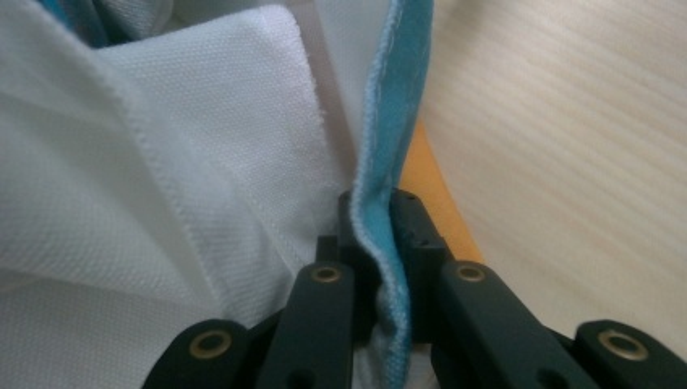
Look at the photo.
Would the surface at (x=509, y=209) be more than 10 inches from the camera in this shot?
No
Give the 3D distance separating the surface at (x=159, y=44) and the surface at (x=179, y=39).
Approximately 0.3 inches.
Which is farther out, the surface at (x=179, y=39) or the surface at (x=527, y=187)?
I'd go with the surface at (x=527, y=187).
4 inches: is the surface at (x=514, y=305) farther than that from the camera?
No
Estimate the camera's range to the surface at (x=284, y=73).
6.0 inches.
